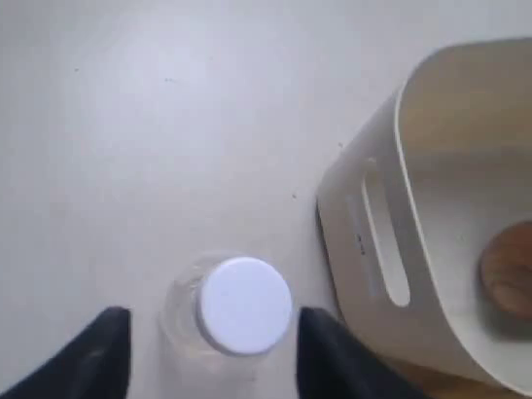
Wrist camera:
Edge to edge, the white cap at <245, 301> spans 4 cm.
